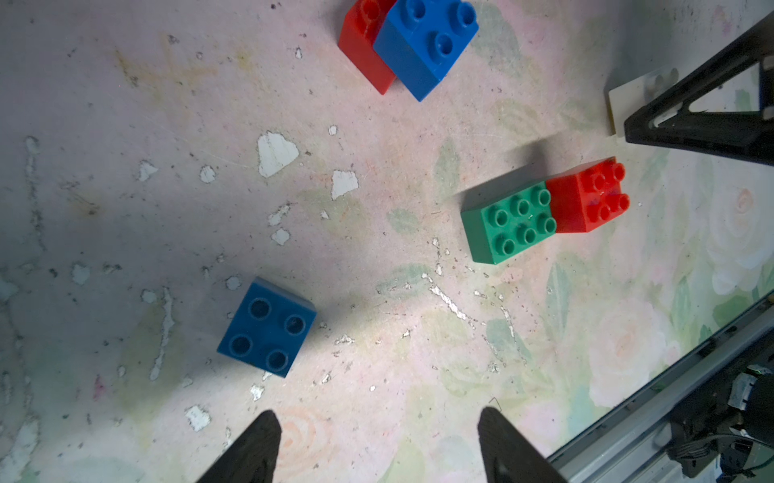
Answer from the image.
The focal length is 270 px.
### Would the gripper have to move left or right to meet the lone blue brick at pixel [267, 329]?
left

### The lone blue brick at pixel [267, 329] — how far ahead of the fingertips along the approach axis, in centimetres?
3.0

